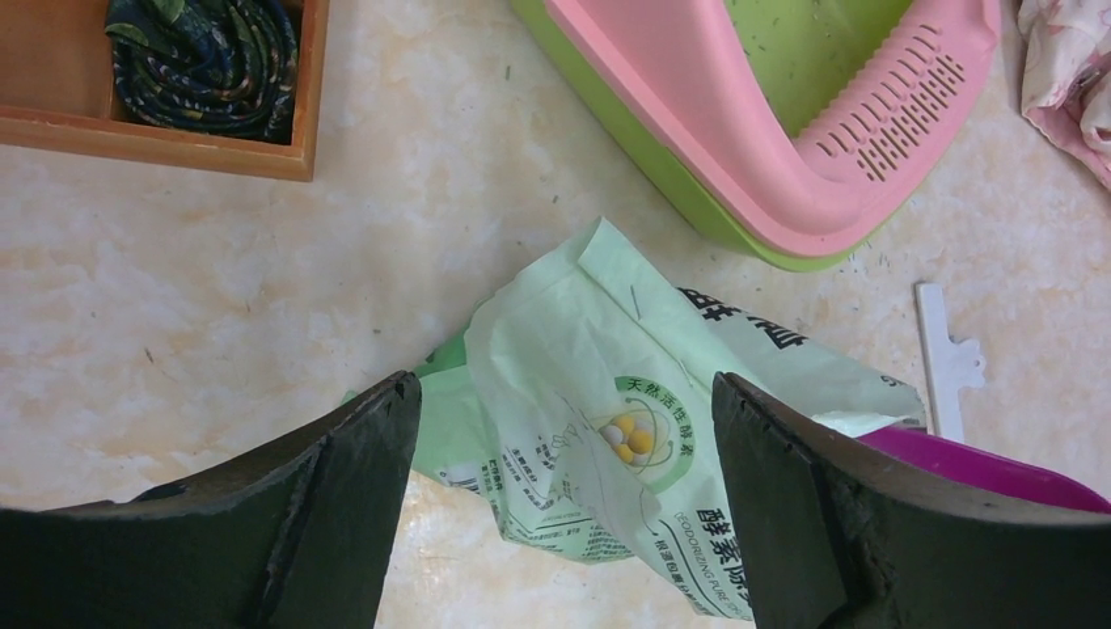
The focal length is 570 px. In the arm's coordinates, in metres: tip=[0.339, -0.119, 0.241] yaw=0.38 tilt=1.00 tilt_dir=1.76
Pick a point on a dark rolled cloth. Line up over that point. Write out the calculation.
Dark rolled cloth: at (202, 53)
Where the gripper would land: (500, 382)
Offset right in the image ≈ -0.138 m
Offset up in the image ≈ 0.156 m
Image right, in the arm's axes = (cos(yaw), sin(yaw)) = (cos(0.38), sin(0.38)) = (0.929, 0.371)
Image up, in the arm's axes = (-sin(yaw), cos(yaw)) = (-0.371, 0.929)
Move = offset right × image right + offset up × image up = -0.138 × (0.929, 0.371) + 0.156 × (-0.371, 0.929) = (-0.186, 0.094) m
Target = tip + move = (0.339, -0.119) + (-0.186, 0.094) = (0.153, -0.025) m
Distance to move = √((-0.186)² + 0.094²) = 0.208 m
Lined up before moving (within 0.02 m)? 0.208 ≥ 0.02, so no
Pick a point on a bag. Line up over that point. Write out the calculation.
Bag: at (630, 406)
Where the gripper would land: (500, 382)
Offset right in the image ≈ 0.042 m
Offset up in the image ≈ -0.008 m
Image right, in the arm's axes = (cos(yaw), sin(yaw)) = (cos(0.38), sin(0.38)) = (0.929, 0.371)
Image up, in the arm's axes = (-sin(yaw), cos(yaw)) = (-0.371, 0.929)
Move = offset right × image right + offset up × image up = 0.042 × (0.929, 0.371) + (-0.008) × (-0.371, 0.929) = (0.042, 0.008) m
Target = tip + move = (0.339, -0.119) + (0.042, 0.008) = (0.381, -0.111) m
Distance to move = √(0.042² + 0.008²) = 0.043 m
Lined up before moving (within 0.02 m)? 0.043 ≥ 0.02, so no
